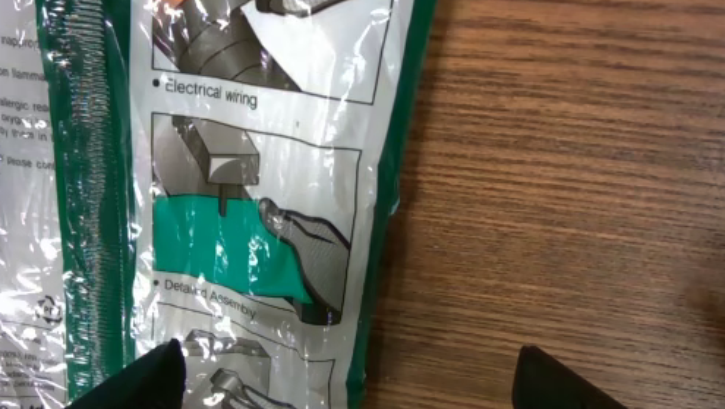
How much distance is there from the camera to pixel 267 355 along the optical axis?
110 millimetres

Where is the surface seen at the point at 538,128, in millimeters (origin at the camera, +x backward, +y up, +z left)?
(-102, 16, -37)

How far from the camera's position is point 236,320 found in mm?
109

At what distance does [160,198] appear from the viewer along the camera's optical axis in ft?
0.34

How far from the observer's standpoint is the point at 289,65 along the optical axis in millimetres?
93

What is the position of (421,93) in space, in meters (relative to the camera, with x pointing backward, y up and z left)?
(-0.103, 0.024, -0.013)

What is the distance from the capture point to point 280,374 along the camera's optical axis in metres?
0.11

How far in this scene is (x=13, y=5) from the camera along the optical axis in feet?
0.32

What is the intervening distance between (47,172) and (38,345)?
48mm

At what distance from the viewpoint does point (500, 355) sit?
119 millimetres

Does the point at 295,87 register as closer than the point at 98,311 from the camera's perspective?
Yes

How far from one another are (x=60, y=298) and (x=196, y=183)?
0.172 ft

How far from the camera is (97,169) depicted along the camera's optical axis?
107mm

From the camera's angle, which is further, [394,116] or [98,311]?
[98,311]

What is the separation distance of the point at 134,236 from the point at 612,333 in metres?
0.11

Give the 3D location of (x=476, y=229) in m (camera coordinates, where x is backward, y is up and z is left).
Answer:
(-0.110, -0.006, -0.026)

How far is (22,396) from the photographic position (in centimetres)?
12.9

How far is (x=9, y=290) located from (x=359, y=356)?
92 mm

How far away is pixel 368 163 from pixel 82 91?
0.212 ft
